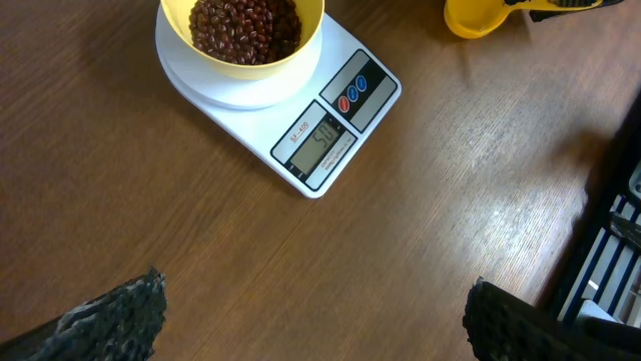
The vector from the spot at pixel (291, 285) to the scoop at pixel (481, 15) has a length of 340 mm.
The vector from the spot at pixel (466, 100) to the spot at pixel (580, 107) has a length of 158 mm.
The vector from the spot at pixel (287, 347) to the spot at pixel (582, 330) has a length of 292 mm.
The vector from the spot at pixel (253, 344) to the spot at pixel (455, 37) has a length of 385 mm.
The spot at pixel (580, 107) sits 393 mm from the camera.
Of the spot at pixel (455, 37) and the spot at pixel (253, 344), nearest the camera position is the spot at pixel (253, 344).
